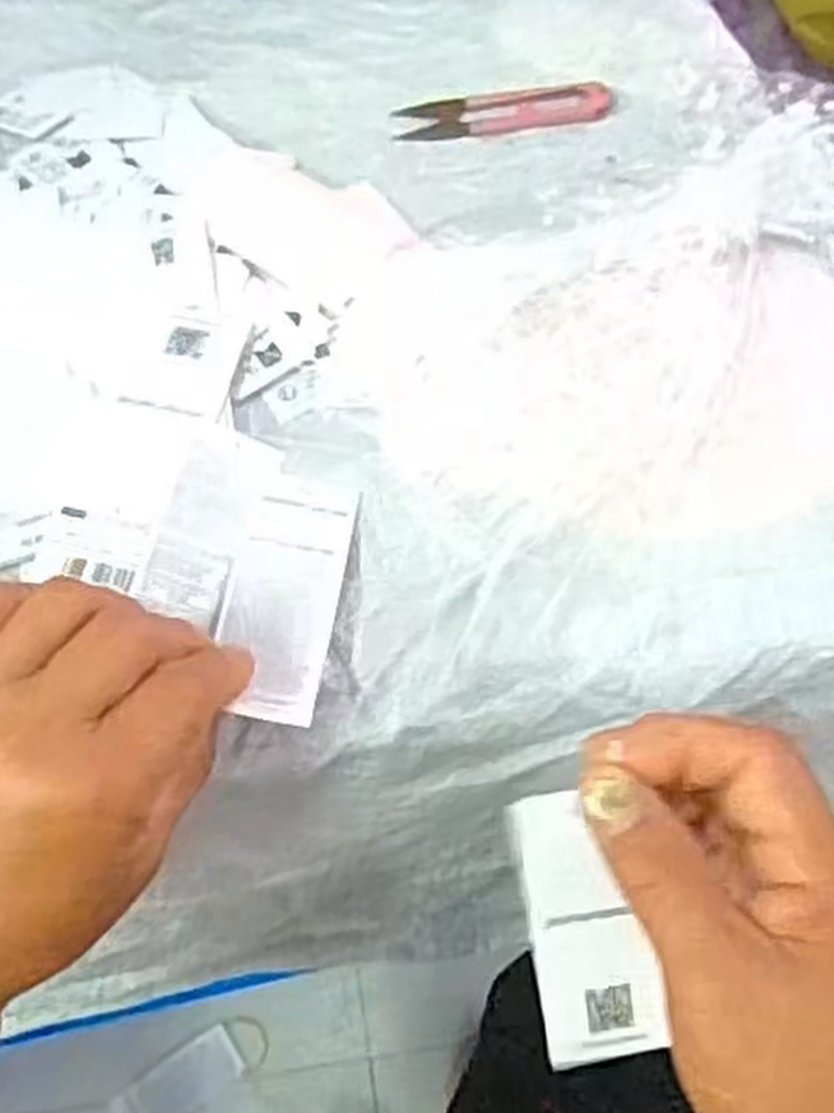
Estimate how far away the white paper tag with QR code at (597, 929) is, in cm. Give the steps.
Opposite edges: (563, 791), (613, 1059)
Physical size: about 9.0 cm
Size in the image = sqrt((613 - 563)^2 + (1059 - 791)^2) = 273 px
Focal length: about 1090 px
Distance = focal length * physical size / size in the image = 1090 * 9.0 / 273 = 35.9 cm
